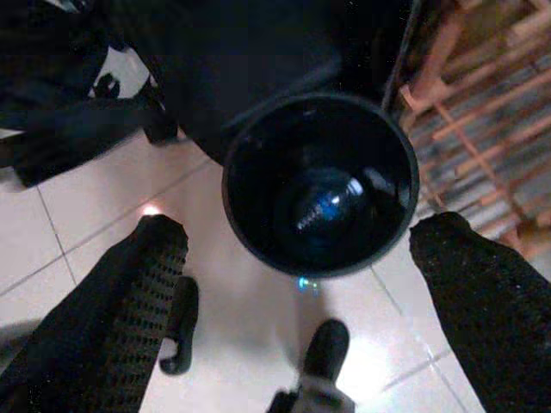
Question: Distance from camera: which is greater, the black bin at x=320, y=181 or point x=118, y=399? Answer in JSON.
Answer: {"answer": "black bin at x=320, y=181"}

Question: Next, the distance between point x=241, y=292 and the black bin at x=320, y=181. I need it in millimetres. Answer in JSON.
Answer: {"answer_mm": 252}

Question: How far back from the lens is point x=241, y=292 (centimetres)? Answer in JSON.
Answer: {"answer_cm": 64.6}

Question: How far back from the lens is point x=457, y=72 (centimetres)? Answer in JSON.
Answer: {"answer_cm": 39.4}

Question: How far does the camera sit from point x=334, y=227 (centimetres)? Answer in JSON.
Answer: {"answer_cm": 61.7}

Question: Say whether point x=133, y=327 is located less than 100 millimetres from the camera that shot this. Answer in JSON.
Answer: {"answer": true}

